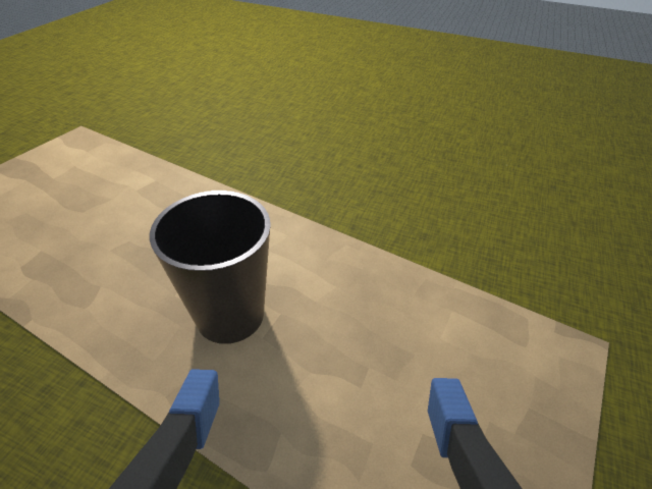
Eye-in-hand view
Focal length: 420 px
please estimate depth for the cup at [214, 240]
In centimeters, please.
29cm.

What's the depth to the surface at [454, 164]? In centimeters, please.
45cm.

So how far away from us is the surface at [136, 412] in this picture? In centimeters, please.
25cm.

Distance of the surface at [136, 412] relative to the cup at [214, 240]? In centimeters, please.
11cm.

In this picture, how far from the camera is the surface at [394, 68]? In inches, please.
25in.

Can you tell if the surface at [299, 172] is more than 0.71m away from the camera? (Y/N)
N.

